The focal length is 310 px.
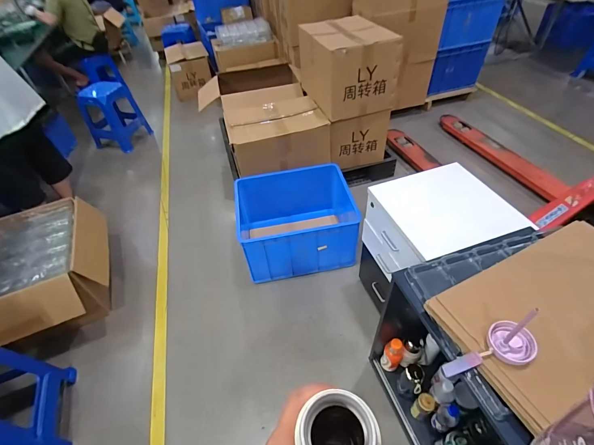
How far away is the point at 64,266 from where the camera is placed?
51.94 inches

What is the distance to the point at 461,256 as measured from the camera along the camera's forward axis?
0.87 meters

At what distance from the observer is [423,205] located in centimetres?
127.1

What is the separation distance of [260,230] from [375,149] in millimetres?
881

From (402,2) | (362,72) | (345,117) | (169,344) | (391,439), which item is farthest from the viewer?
(402,2)

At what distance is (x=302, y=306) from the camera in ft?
4.96

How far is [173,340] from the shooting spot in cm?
143.4

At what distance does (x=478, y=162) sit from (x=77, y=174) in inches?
113.36

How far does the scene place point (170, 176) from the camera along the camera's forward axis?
225.1 centimetres

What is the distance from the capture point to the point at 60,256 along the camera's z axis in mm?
1372

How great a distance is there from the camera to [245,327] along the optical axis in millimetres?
1397

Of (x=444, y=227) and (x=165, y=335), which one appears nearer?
(x=444, y=227)

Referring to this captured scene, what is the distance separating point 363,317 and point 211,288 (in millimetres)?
774

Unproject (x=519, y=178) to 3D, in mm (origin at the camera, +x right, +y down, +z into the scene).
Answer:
(1394, -275, 1949)

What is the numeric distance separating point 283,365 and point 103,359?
2.756 feet

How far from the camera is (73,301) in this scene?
4.242 ft

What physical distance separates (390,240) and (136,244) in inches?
60.95

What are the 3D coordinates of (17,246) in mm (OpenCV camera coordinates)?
(-1263, 111, 1405)

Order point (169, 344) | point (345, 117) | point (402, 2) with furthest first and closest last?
point (402, 2)
point (345, 117)
point (169, 344)

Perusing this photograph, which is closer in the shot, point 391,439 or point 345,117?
point 391,439

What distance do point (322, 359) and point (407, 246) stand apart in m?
0.63

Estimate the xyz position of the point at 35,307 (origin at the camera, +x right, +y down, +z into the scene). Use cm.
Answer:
(-103.1, 33.4, 122.4)
